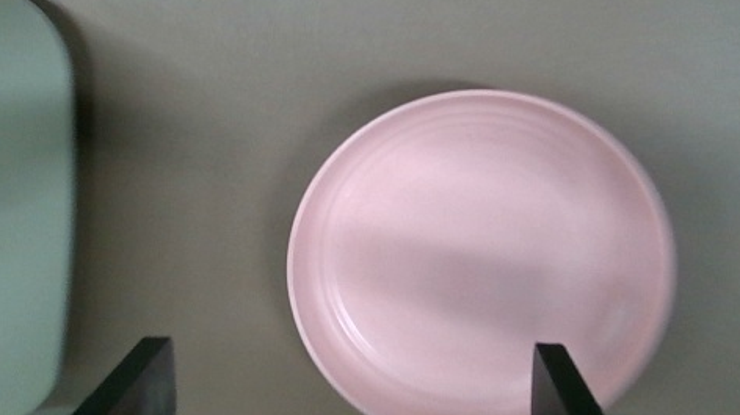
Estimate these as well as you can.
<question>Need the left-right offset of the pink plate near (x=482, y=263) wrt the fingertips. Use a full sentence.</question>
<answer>Taken left-right from the claw, the pink plate near (x=482, y=263) is located 6.0 cm right.</answer>
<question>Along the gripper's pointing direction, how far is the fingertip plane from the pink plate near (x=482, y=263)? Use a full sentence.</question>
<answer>The approach depth from the fingertips to the pink plate near (x=482, y=263) is about 17.2 cm.</answer>
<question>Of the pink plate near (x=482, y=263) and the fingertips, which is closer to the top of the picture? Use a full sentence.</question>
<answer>The pink plate near (x=482, y=263) is closer to the top edge than the fingertips.</answer>
